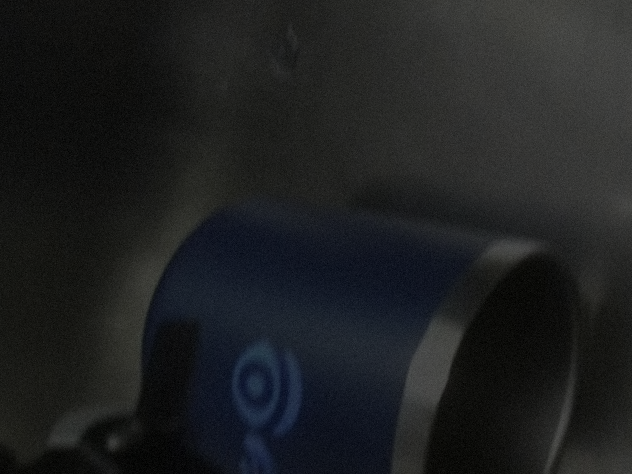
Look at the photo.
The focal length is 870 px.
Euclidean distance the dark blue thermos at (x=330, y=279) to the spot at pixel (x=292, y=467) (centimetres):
5
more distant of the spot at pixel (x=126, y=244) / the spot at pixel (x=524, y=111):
spot at pixel (x=126, y=244)
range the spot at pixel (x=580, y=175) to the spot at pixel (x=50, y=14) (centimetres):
19
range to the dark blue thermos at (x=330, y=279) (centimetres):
24
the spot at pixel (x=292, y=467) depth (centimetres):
24
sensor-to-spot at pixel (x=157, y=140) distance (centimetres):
37
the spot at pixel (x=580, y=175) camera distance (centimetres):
27
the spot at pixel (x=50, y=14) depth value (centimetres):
31
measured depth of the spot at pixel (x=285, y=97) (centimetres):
34
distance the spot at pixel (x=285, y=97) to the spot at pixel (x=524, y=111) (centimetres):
10
